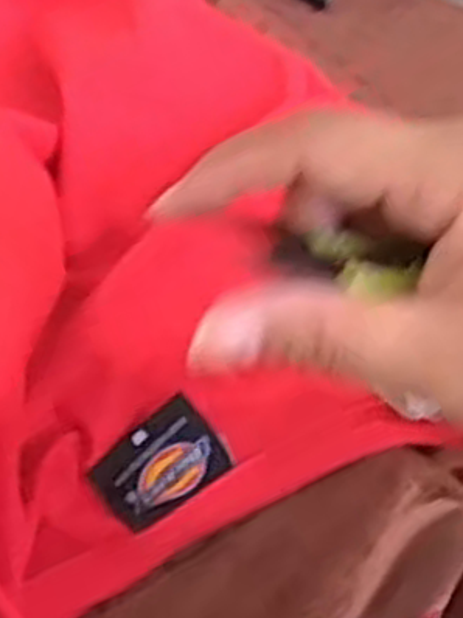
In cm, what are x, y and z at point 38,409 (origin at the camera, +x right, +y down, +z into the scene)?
(-6.1, 3.1, 35.8)

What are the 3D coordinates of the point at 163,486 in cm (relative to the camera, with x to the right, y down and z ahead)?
(-2.1, 5.4, 35.1)

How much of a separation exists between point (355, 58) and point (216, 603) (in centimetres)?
23.2

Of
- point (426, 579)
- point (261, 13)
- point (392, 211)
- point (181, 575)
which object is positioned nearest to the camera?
point (392, 211)

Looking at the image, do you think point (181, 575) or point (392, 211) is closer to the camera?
point (392, 211)

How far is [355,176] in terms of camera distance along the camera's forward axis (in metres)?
0.245

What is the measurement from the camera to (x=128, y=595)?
34.9 centimetres

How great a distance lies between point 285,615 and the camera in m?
0.352

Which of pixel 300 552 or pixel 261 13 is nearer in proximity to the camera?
pixel 300 552

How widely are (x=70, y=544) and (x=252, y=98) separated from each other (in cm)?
17.2

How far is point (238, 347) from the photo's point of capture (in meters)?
0.242

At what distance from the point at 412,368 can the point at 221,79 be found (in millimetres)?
197

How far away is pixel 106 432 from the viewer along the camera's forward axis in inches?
14.09

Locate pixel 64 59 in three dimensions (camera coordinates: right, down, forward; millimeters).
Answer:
(-64, -96, 417)

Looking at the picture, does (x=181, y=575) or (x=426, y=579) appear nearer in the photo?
(x=181, y=575)

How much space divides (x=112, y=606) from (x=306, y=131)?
0.169 metres

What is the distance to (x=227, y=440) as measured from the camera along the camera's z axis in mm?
359

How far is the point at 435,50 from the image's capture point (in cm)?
47.1

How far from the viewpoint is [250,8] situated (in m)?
0.466

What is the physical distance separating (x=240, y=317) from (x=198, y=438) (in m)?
0.120

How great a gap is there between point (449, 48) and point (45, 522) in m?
0.265

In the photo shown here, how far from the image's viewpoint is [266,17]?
0.462 metres

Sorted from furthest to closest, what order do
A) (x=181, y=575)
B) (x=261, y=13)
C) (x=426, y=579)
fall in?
(x=426, y=579) → (x=261, y=13) → (x=181, y=575)
